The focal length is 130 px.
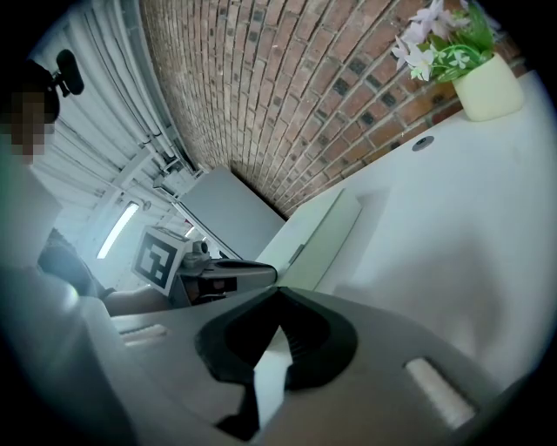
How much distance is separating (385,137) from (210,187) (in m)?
1.167

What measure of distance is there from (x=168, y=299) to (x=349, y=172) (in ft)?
2.024

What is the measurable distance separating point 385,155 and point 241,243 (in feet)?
3.369

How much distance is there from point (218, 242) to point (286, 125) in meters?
0.912

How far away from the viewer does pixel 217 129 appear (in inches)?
31.48

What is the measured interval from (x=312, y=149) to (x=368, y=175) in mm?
275

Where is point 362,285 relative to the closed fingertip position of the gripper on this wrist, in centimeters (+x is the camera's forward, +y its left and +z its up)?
(2.5, -10.5, -2.2)

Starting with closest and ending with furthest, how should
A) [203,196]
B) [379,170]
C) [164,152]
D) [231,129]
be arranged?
[379,170], [231,129], [203,196], [164,152]

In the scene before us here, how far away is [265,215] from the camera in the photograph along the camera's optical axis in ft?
3.712

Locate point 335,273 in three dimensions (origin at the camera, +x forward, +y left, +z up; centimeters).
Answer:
(18.7, -8.7, -8.2)

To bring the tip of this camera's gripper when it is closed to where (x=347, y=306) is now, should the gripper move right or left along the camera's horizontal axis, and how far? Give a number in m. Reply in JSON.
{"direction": "right", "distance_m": 0.049}

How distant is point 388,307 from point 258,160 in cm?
90.9

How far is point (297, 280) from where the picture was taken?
0.642 ft

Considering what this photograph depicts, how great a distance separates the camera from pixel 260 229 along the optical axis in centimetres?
109.9

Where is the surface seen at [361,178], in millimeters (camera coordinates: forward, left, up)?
(357, -252, 134)

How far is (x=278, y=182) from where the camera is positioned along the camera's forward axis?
88.0cm

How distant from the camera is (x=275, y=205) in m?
1.222

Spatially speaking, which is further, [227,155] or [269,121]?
[227,155]

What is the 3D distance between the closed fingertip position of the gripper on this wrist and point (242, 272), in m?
0.069

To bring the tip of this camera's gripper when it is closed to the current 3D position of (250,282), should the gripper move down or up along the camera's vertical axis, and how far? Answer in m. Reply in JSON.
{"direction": "down", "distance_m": 0.028}

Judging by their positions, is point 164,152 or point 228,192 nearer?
point 228,192

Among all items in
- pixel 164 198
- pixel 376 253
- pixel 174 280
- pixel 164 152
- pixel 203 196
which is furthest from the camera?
pixel 164 198

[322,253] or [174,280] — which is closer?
[174,280]

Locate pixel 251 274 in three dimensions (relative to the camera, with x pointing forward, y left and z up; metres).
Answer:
(0.164, 0.036, -0.070)

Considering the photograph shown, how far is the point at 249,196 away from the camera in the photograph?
111.7 cm

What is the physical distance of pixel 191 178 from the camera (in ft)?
7.893

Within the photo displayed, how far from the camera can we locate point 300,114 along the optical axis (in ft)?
1.328
